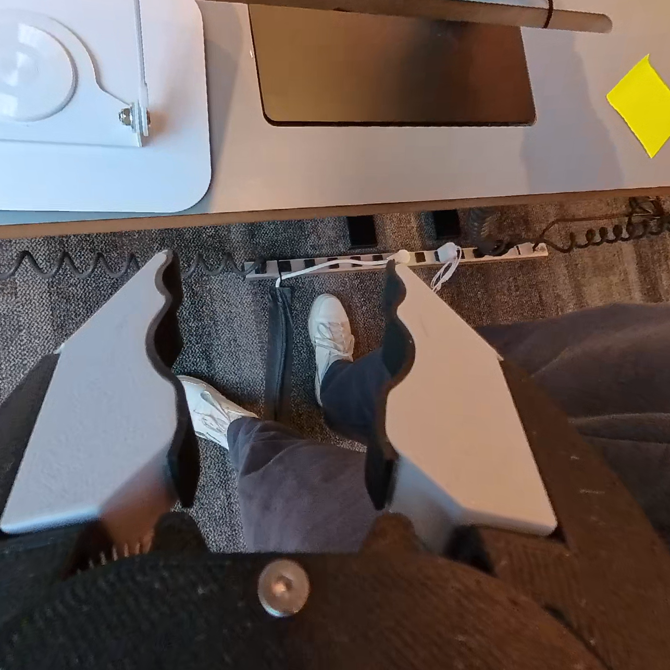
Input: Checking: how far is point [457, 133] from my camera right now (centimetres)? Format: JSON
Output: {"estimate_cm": 35.9}
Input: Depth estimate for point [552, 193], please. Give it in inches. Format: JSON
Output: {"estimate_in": 15.7}
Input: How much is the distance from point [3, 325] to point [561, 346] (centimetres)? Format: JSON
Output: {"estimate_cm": 99.4}
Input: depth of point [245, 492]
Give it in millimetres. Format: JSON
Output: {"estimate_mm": 541}
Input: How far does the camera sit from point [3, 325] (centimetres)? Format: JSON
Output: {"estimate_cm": 81.6}
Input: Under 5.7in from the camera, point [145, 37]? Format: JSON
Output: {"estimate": false}
